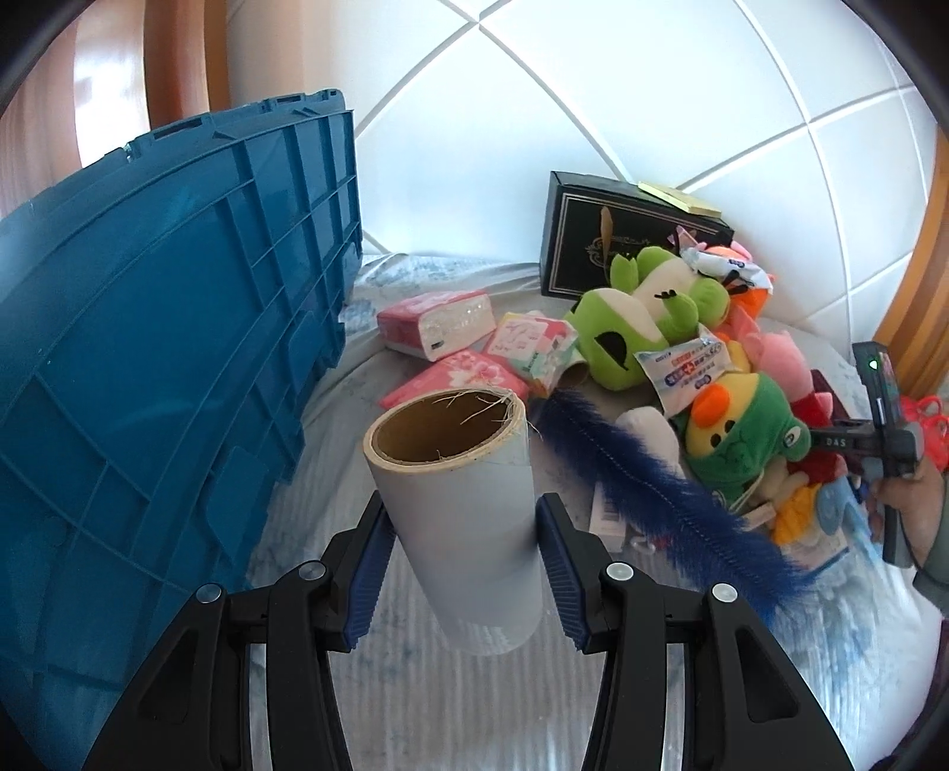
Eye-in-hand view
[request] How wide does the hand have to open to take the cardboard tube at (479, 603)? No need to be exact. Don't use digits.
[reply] Forty-one millimetres
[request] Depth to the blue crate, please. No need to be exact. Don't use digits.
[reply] One hundred fourteen millimetres
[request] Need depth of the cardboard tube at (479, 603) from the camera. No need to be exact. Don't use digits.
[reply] One hundred five millimetres
